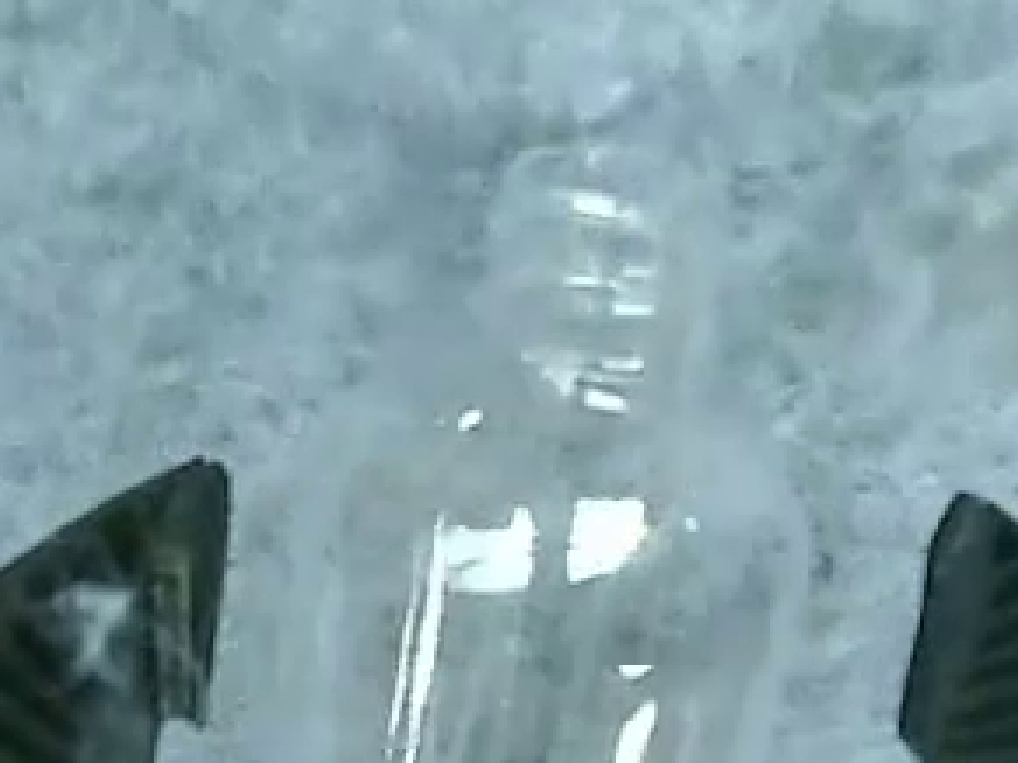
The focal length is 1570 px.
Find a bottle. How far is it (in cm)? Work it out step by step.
Pixel: (536, 638)
Edge pixels: (296, 571), (786, 673)
Apparent size = √((786 − 296)² + (673 − 571)²) = 501 px
Physical size ≈ 5.0 cm
Depth = focal length × physical size / apparent size = 1570 × 5.0 / 501 = 15.7 cm
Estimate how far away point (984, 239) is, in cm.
13.9
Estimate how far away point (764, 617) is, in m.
0.154
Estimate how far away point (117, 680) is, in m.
0.103
